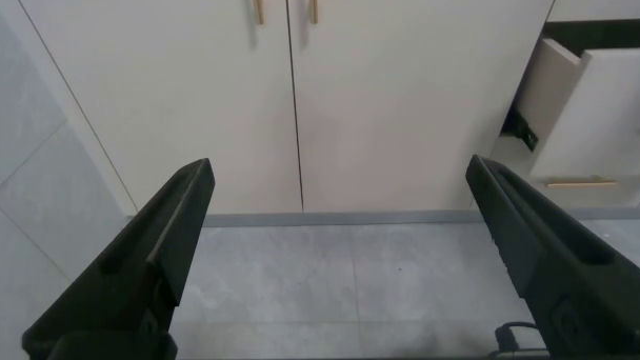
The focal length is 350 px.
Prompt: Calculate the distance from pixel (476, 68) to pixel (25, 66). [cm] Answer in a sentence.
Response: I get 76.6 centimetres.

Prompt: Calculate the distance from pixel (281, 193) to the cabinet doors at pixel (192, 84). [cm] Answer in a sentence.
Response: I get 32.0 centimetres.

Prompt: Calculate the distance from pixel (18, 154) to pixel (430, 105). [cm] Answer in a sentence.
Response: I get 71.4 centimetres.

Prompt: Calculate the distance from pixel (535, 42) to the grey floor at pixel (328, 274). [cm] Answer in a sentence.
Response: I get 65.4 centimetres.

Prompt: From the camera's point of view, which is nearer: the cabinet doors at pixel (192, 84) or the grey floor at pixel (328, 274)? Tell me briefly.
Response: The cabinet doors, I think.

